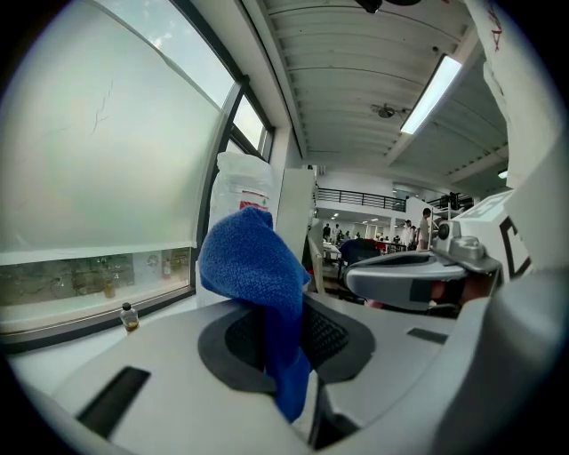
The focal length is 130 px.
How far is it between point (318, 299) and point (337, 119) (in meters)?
2.61

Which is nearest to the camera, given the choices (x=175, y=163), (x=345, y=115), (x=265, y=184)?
(x=265, y=184)

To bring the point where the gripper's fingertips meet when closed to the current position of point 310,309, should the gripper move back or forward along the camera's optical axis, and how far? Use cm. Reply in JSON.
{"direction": "back", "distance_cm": 3.2}

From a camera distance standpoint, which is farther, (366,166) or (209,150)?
(366,166)

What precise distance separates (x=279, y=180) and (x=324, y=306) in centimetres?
187.9

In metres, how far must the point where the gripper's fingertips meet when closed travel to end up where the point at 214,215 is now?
0.50

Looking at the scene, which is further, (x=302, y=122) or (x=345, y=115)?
(x=302, y=122)

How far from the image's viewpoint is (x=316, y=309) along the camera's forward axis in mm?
73

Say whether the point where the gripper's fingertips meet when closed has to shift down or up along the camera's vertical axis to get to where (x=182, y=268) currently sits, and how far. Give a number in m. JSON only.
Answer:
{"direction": "down", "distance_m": 0.319}

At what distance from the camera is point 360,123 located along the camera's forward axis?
169.1 centimetres

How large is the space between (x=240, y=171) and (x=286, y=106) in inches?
70.07

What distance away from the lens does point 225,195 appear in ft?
1.63

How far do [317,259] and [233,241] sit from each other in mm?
1100

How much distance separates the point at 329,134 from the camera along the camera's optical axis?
86.54 inches

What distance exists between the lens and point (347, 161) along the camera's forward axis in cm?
271.1

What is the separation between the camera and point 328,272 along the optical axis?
2665mm

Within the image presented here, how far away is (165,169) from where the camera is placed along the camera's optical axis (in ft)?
2.14

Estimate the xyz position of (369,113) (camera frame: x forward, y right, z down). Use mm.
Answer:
(1430, 1272, -1699)

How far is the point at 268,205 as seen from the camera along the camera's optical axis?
629mm

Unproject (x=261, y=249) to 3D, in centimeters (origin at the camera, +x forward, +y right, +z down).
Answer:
(8.8, -1.5, 1.5)

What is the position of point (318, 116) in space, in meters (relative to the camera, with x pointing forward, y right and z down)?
(1.786, 0.568, -1.803)

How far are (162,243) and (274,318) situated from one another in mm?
1039

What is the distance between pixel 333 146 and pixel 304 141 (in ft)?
2.18

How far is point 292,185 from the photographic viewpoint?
1727 millimetres

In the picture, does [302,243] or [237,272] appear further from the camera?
[302,243]

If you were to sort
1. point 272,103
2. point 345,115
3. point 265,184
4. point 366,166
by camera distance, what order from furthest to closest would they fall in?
1. point 366,166
2. point 345,115
3. point 272,103
4. point 265,184

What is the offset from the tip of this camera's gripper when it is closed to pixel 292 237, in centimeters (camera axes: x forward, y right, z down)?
(160.5, 9.7, 8.3)
